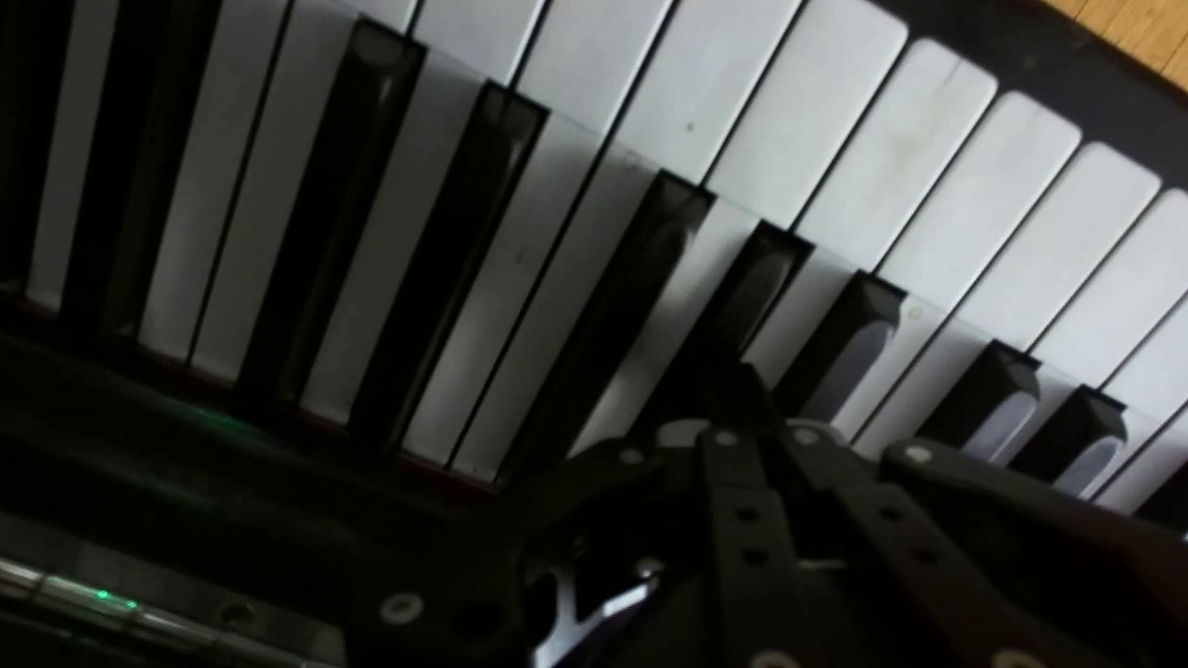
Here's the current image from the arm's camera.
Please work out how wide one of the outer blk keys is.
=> around 1.5 cm
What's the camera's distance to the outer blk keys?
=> around 15.2 cm
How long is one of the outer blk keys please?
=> around 8.4 cm
